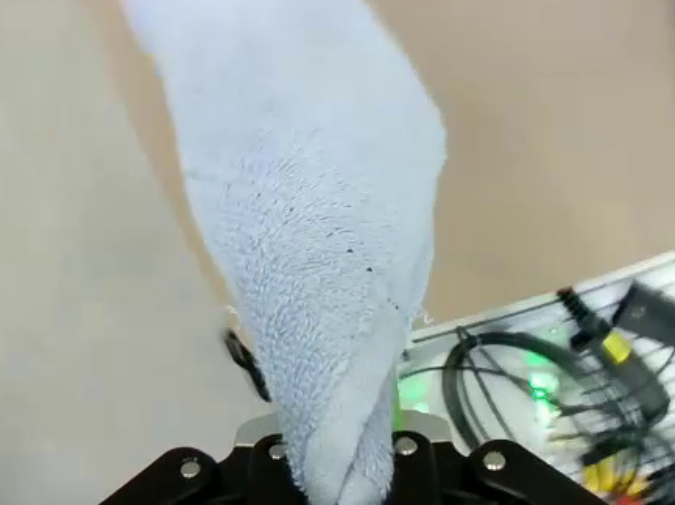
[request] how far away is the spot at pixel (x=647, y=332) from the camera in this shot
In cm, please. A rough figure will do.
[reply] I'd estimate 60 cm.
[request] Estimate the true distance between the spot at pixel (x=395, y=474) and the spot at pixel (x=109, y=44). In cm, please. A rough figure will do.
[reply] Approximately 43 cm.
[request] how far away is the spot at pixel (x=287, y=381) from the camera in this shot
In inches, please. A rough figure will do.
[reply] Depth: 4 in.
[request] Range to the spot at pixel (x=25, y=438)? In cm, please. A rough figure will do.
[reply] It's 208 cm away.
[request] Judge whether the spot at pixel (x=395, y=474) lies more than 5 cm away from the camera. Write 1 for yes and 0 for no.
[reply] 1
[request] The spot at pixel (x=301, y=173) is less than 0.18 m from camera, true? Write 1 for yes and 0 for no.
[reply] 1
